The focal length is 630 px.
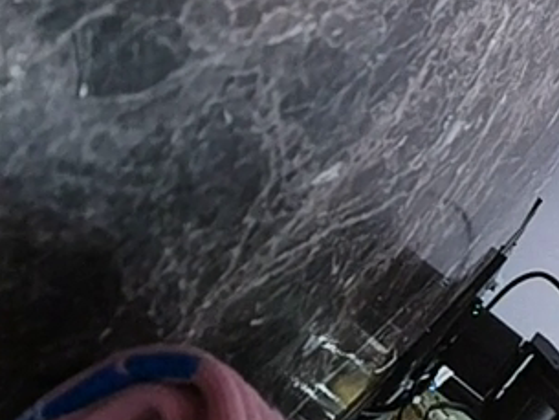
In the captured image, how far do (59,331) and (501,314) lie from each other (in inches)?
28.54

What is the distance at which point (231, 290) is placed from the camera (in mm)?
117

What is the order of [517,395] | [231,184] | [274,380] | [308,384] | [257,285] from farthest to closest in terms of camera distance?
[517,395], [308,384], [274,380], [257,285], [231,184]

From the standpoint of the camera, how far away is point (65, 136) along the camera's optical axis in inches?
2.32

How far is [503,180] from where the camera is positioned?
315 millimetres

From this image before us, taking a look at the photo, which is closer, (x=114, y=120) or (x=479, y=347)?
(x=114, y=120)

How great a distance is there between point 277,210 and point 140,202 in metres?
0.038

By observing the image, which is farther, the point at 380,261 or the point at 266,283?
the point at 380,261

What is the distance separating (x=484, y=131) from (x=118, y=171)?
163 mm

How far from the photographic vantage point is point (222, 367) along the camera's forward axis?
8.4cm

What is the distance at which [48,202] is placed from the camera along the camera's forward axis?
6.3 centimetres

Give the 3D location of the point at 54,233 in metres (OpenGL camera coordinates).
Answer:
(-0.025, -0.003, -0.067)

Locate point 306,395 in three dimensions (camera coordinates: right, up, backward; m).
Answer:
(0.012, -0.076, -0.252)

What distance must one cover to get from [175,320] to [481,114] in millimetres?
124

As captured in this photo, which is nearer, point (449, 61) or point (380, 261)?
point (449, 61)

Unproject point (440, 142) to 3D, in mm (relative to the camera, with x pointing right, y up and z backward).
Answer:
(44, 18, -168)

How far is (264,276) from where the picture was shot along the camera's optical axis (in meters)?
0.126

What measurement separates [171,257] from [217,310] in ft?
0.096

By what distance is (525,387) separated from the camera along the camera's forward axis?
490 mm

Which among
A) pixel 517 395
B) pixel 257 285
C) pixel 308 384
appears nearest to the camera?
pixel 257 285

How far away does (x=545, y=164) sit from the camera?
0.453 metres

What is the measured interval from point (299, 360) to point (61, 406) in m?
0.127

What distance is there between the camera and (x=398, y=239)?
20.0cm
